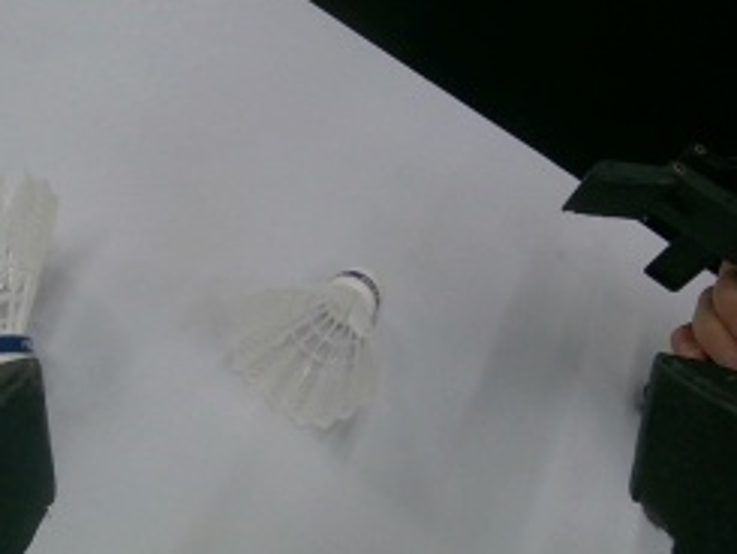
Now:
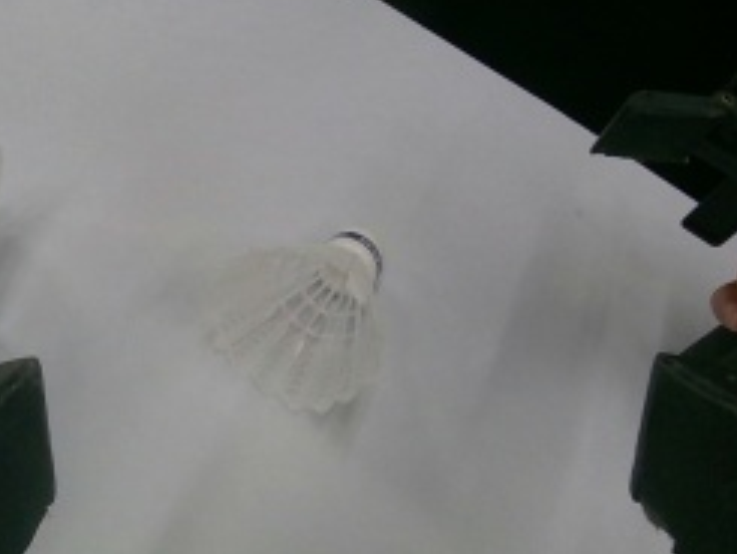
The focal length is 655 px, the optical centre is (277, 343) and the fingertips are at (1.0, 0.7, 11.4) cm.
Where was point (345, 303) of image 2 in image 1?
[347, 333]
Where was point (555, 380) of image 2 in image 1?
[532, 405]
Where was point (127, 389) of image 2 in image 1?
[158, 404]
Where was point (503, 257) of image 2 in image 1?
[490, 293]
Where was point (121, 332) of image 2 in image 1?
[153, 354]
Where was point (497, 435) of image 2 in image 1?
[479, 452]
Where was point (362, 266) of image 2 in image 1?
[362, 303]
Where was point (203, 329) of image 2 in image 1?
[223, 353]
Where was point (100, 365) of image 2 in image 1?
[135, 382]
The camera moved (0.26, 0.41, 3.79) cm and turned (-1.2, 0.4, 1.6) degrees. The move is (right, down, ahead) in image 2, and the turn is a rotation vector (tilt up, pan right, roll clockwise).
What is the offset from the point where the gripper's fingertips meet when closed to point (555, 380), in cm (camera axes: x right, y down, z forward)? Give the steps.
In image 1: (532, 405)
Lens distortion: small
Without the rotation = (532, 405) rotated by (1.2, -0.4, -1.6) degrees = (528, 384)
Shift in x = 528 − 555 = -27 px
Pixels from centre = 528 − 277 = 251 px
Depth = (focal length × move right − pixels from centre × move ahead) / shift = (655 × 0.26 − 251 × 3.79) / (-27) = (170.3 − 951.29) / (-27) = -780.99 / (-27) = 28.9 cm
Right of the camera = (x − centre x) × depth / focal length = (555 − 277) × 28.9 / 655 = 12.3 cm
Down from the camera = (y − centre y) × depth / focal length = (380 − 343) × 28.9 / 655 = 1.6 cm
From the fingertips = (right, down, depth) − fingertips = (12.3, 1.6, 28.9) − (1.0, 0.7, 11.4) = (11.3, 0.9, 17.5) cm
Would closing now pinch that exact spot? no
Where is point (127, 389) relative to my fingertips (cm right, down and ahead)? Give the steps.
In image 1: (158, 404)
Lens distortion: small
Without the rotation = (158, 404) rotated by (1.2, -0.4, -1.6) degrees = (155, 394)
Shift in x = 155 − 127 = 28 px
Pixels from centre = 155 − 277 = -122 px
Depth = (focal length × move right − pixels from centre × move ahead) / shift = (655 × 0.26 − (-122) × 3.79) / 28 = (170.3 − (-462.38)) / 28 = 632.68 / 28 = 22.6 cm
Right of the camera = (x − centre x) × depth / focal length = (127 − 277) × 22.6 / 655 = -5.2 cm
Down from the camera = (y − centre y) × depth / focal length = (389 − 343) × 22.6 / 655 = 1.6 cm
From the fingertips = (right, down, depth) − fingertips = (-5.2, 1.6, 22.6) − (1.0, 0.7, 11.4) = (-6.2, 0.9, 11.2) cm
Would closing now pinch that exact spot? no
